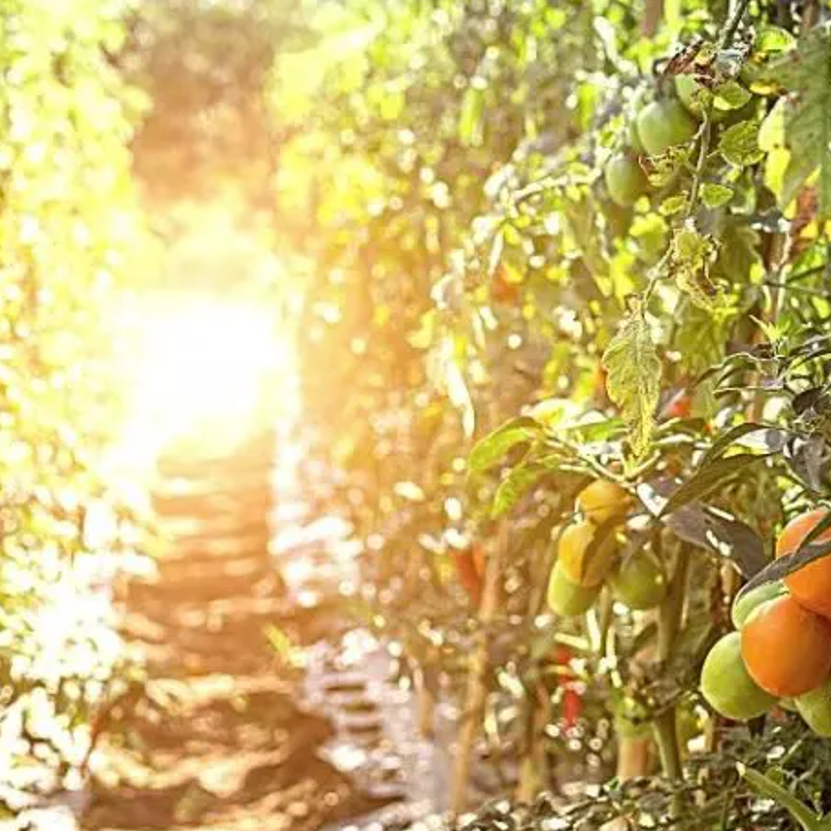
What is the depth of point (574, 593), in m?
1.207
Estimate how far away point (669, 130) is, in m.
1.058
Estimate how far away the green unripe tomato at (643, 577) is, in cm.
120.6
